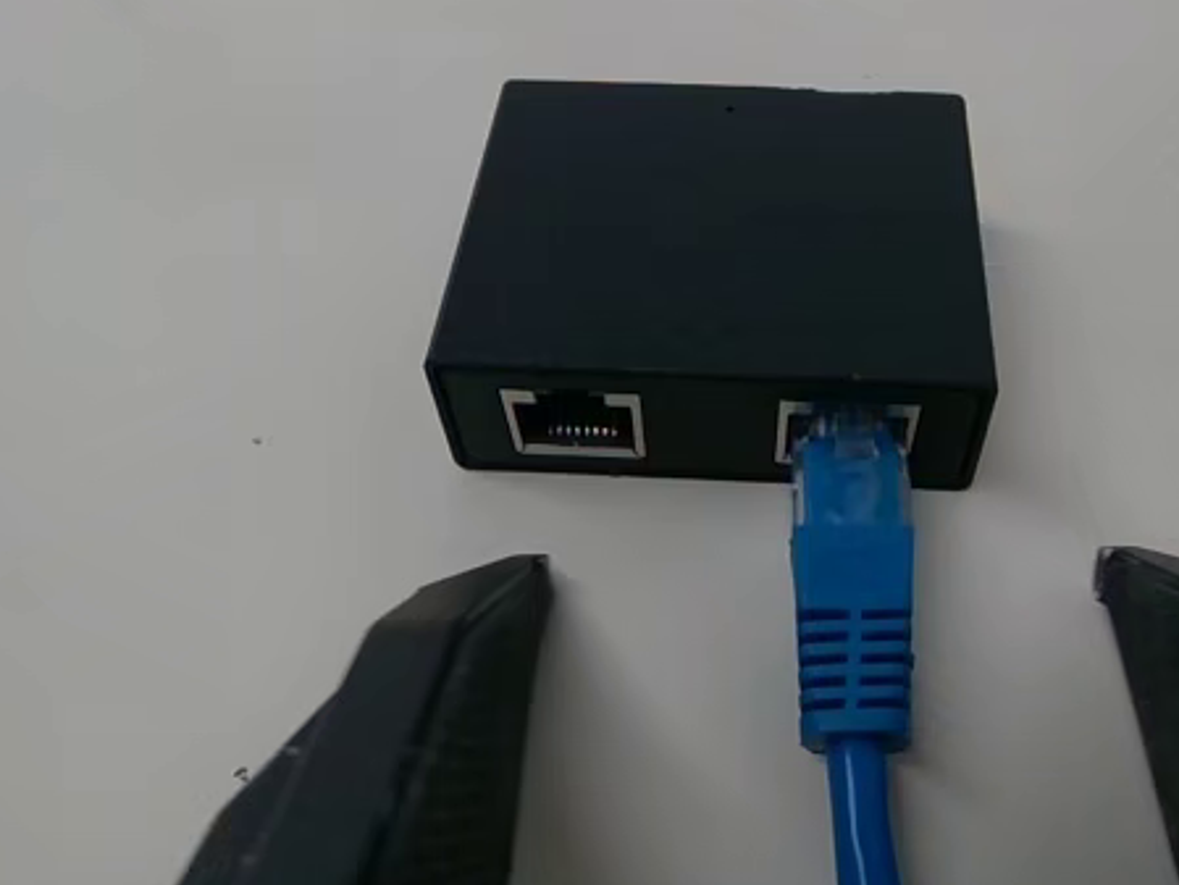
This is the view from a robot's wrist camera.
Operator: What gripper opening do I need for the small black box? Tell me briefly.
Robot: Width-wise, the small black box comes in at 5.4 centimetres.
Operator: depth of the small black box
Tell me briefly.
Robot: From where the picture was taken, the small black box is about 10.6 centimetres away.
